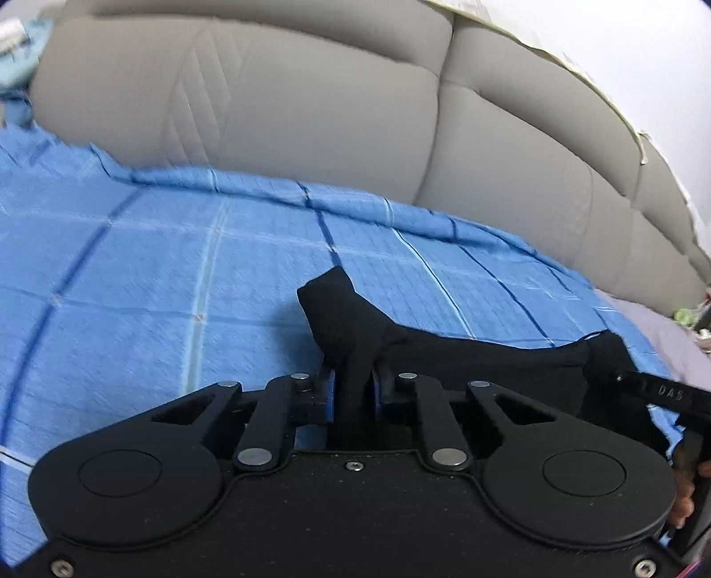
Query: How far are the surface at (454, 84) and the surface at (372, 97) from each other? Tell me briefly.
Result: Taking depth into account, the surface at (454, 84) and the surface at (372, 97) are 15.9 cm apart.
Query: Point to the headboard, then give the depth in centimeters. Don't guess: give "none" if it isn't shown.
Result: (311, 116), 38.1 cm
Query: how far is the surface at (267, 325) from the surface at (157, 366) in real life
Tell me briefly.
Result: The distance from the surface at (157, 366) to the surface at (267, 325) is 6.9 cm.
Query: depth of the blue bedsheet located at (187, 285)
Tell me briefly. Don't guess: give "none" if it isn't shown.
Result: The blue bedsheet located at (187, 285) appears at a camera distance of 19.0 cm.
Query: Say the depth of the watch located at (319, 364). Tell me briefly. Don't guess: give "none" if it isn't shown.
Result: none
